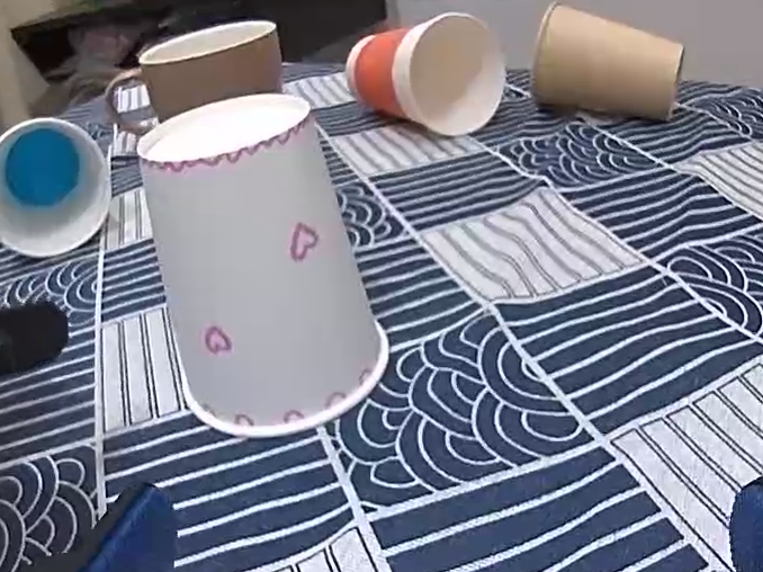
Suppose the picture is reflected across a vertical line. Would the orange-banded cup at <436, 73> then sit to the left or right of the brown paper cup at <592, 63>?
1. left
2. right
2.

Reading this image like a line of English text, which would you reach first, the orange-banded cup at <436, 73> or the brown paper cup at <592, 63>?
1. the brown paper cup
2. the orange-banded cup
2.

